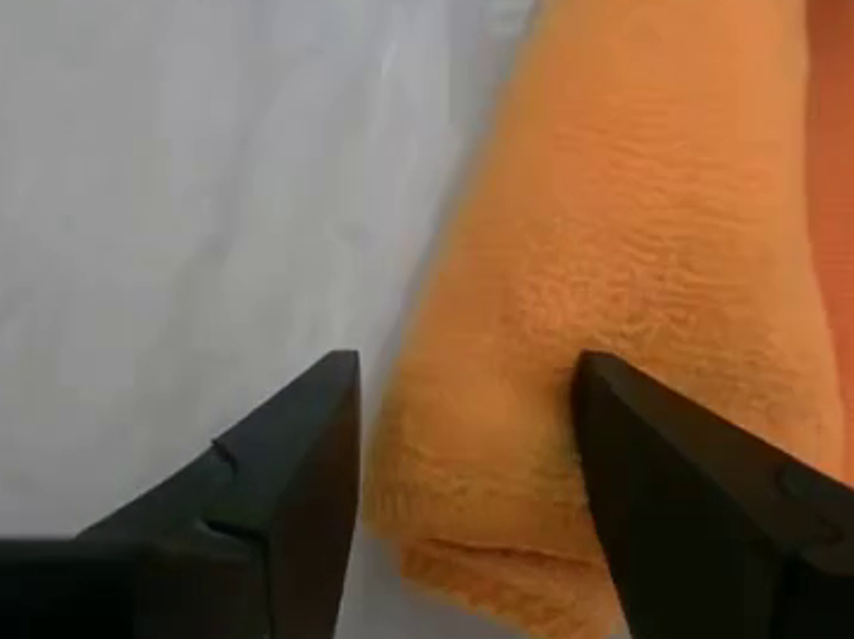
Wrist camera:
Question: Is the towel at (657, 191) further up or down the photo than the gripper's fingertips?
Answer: up

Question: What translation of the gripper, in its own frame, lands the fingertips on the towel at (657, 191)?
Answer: right by 3.0cm; up by 2.0cm; forward by 2.4cm

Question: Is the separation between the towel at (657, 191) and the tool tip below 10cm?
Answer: yes

